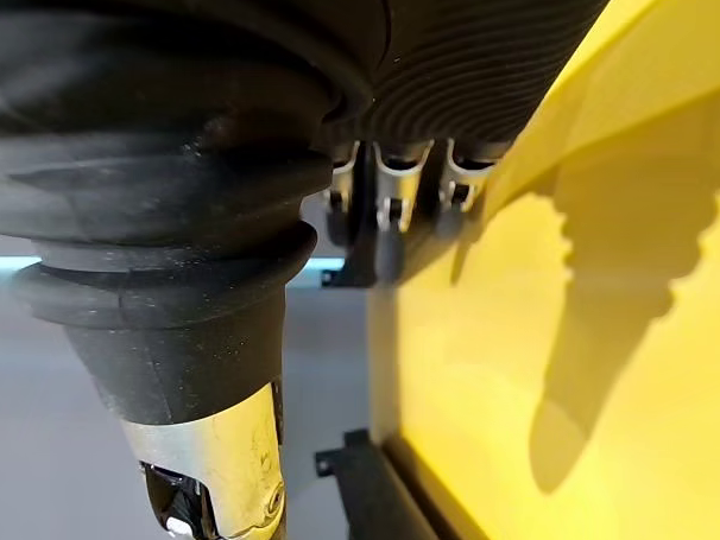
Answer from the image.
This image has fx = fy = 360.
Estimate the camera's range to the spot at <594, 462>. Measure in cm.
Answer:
11.8 cm
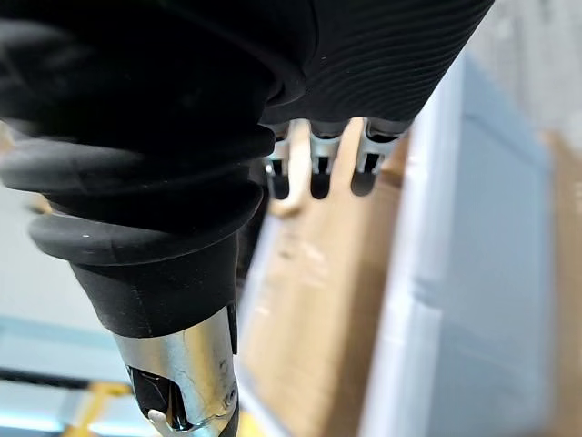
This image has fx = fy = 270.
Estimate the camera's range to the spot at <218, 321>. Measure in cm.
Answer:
9.0 cm
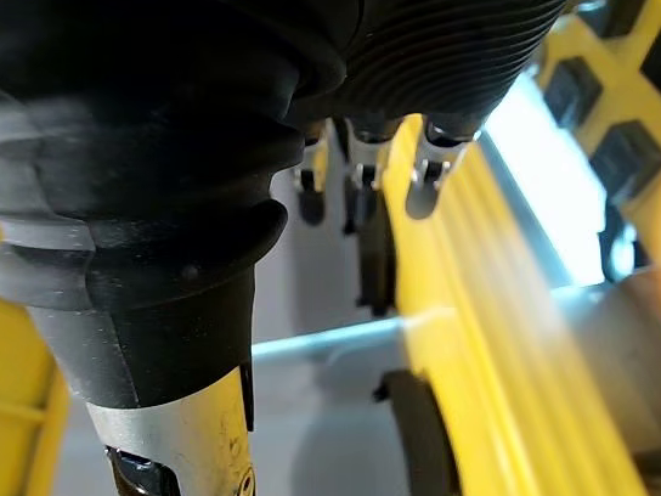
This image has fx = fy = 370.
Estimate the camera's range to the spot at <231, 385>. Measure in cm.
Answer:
9.4 cm
